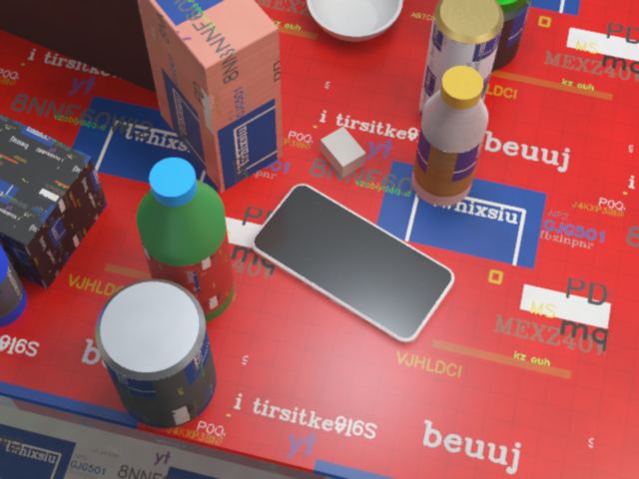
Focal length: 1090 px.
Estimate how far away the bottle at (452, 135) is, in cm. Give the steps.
Physical span: about 4.8 cm
Edges: (420, 130), (482, 141)
Apparent span = sqrt((482 - 420)^2 + (141 - 130)^2) = 63 px
Distance from the camera = focal length * physical span / apparent span = 1090 * 4.8 / 63 = 83.0 cm
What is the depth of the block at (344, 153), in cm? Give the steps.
Physical span: about 3.6 cm
Edges: (328, 134), (356, 167)
Apparent span = sqrt((356 - 328)^2 + (167 - 134)^2) = 43 px
Distance from the camera = focal length * physical span / apparent span = 1090 * 3.6 / 43 = 91.3 cm
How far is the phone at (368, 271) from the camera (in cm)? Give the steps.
Physical span: about 15.4 cm
Edges: (273, 212), (433, 311)
Apparent span = sqrt((433 - 273)^2 + (311 - 212)^2) = 188 px
Distance from the camera = focal length * physical span / apparent span = 1090 * 15.4 / 188 = 89.3 cm
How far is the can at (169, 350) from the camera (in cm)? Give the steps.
Physical span: about 7.0 cm
Edges: (104, 364), (208, 343)
Apparent span = sqrt((208 - 104)^2 + (364 - 343)^2) = 106 px
Distance from the camera = focal length * physical span / apparent span = 1090 * 7.0 / 106 = 72.0 cm
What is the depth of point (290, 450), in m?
0.803
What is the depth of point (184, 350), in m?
0.721
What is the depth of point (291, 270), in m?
0.864
